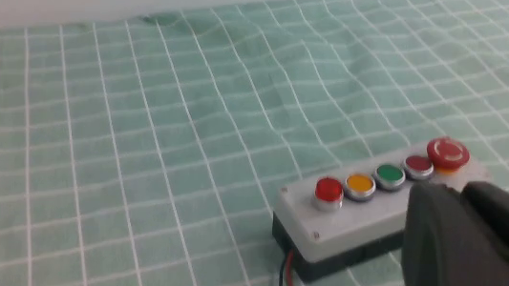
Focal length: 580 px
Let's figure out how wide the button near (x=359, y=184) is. roughly 2.6cm
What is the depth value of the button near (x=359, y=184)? 52.3cm or so.
